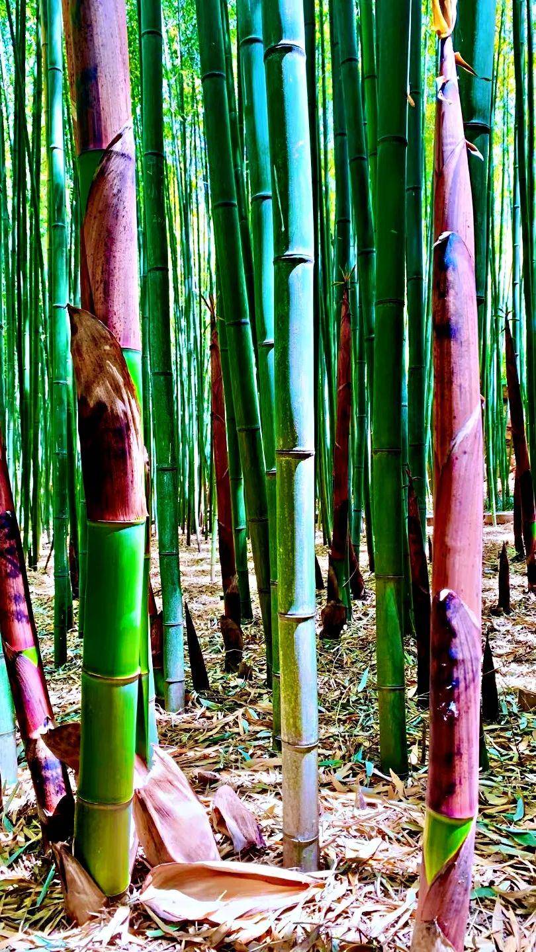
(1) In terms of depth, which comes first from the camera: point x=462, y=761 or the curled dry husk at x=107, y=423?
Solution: Point x=462, y=761.
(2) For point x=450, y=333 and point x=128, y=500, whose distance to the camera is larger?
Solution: Point x=128, y=500.
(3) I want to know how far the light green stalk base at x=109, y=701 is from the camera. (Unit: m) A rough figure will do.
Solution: 1.6 metres.
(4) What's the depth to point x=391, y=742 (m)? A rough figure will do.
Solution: 2.4 metres.
